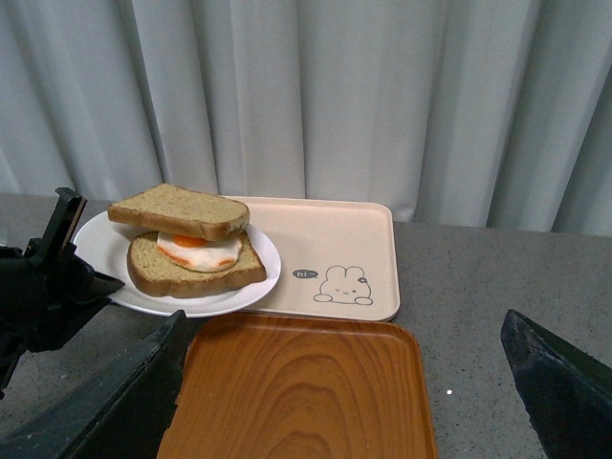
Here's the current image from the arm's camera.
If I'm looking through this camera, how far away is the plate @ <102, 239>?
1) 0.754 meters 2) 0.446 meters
2
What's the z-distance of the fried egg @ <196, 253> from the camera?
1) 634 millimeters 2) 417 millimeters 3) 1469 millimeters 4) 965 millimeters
2
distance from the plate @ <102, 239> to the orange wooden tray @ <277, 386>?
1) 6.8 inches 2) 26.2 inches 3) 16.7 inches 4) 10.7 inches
4
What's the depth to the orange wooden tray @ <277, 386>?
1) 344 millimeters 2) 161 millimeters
1
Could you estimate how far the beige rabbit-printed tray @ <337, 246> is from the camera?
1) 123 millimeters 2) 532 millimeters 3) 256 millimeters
2
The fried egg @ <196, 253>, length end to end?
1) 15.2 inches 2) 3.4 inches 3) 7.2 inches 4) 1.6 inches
2
